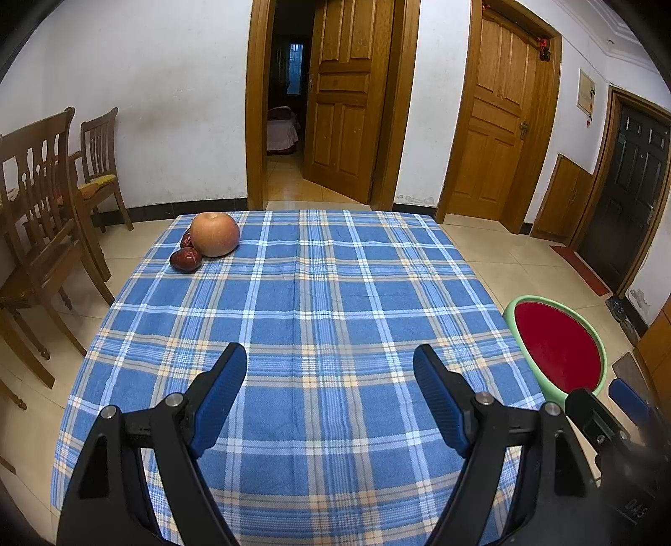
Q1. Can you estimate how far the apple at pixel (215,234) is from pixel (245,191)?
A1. 54.7 in or so.

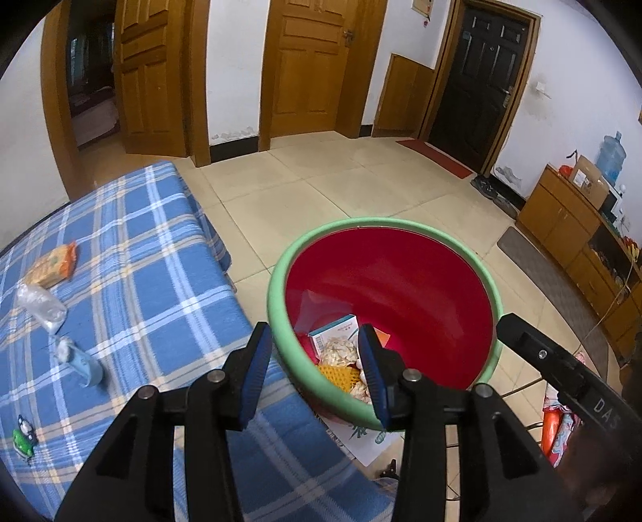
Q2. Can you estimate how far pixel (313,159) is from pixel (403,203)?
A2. 26.9 in or so.

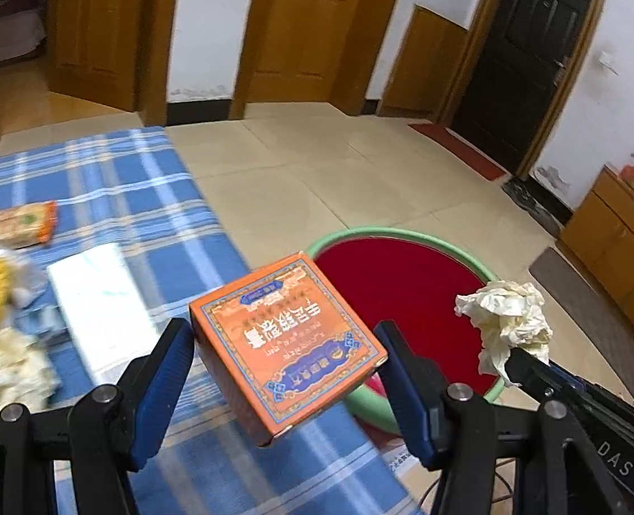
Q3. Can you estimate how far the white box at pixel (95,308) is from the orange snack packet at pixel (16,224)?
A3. 5.1 in or so.

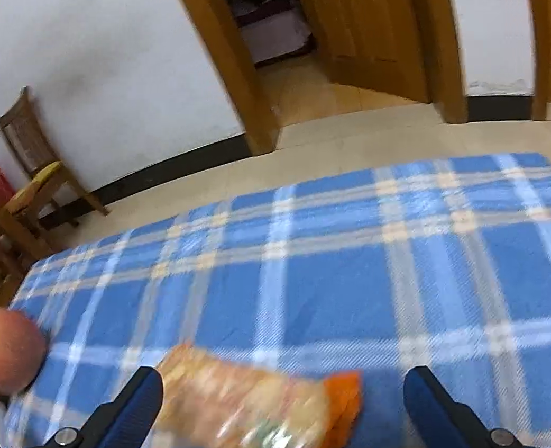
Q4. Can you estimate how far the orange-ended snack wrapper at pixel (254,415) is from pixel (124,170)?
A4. 70.6 in or so.

